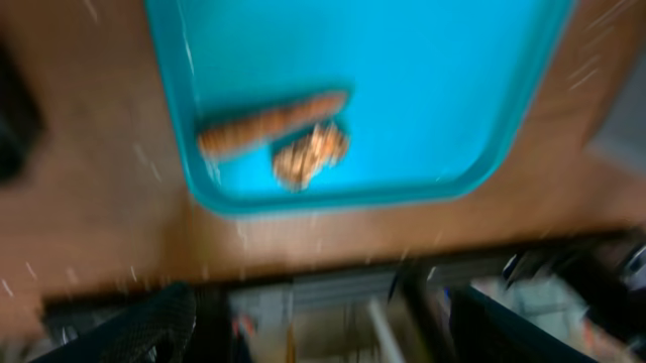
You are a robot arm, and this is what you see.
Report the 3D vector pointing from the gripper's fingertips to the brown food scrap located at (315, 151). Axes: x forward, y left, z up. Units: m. 0.179, 0.007, 0.059
